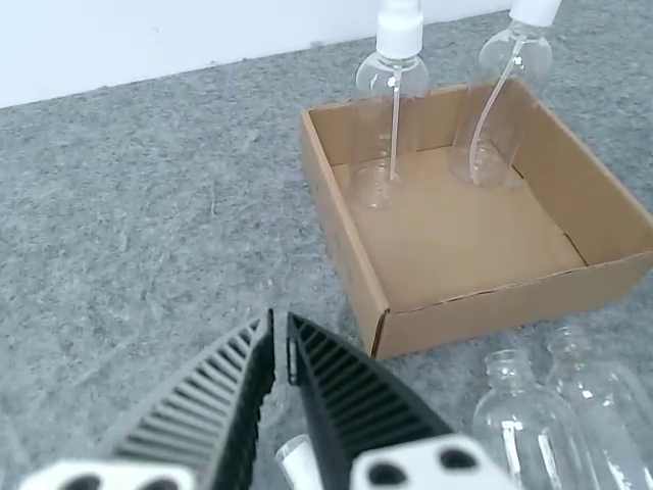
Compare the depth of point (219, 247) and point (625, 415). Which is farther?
point (219, 247)
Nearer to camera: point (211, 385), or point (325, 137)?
point (211, 385)
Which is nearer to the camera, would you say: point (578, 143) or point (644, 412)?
point (644, 412)
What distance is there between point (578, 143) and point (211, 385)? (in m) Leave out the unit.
0.269
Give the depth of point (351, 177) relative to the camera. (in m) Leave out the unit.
0.319
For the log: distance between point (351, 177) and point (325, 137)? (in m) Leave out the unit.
0.033
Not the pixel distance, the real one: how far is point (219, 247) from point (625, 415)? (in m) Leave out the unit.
0.244
